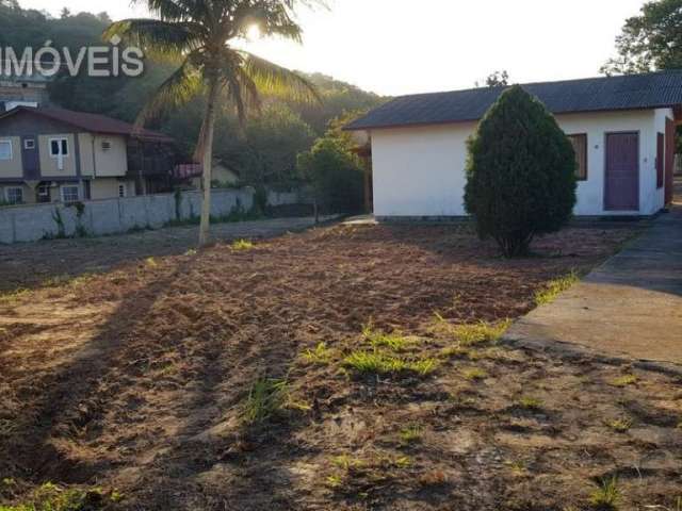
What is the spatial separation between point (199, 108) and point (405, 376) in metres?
47.5

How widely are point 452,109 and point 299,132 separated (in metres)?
26.0

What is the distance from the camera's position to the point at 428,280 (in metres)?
10.2

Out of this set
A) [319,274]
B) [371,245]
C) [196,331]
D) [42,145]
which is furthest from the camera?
[42,145]

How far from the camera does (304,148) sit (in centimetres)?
4634

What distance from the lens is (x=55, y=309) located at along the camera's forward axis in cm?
987

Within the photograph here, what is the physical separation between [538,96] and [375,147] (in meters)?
5.14

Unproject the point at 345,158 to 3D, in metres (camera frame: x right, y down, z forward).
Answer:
(0.20, -4.09, 29.66)

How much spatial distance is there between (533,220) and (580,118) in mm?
8443

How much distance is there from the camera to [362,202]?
3064cm

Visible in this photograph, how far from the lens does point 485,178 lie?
1218cm

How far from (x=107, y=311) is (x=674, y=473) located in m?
7.56

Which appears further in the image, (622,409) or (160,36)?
(160,36)

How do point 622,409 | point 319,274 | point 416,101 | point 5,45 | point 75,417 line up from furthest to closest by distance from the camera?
point 5,45
point 416,101
point 319,274
point 75,417
point 622,409

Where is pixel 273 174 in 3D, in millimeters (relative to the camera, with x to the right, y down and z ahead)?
(-4395, -5295, 45906)

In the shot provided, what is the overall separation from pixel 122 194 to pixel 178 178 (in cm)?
417

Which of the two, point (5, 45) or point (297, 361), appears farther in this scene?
point (5, 45)

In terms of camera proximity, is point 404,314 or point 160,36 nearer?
point 404,314

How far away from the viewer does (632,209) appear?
1880cm

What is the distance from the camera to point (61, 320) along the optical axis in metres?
8.91

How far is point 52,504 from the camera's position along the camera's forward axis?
3.89 metres

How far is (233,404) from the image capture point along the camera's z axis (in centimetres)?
530

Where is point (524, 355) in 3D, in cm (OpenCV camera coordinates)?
(148, 80, 570)
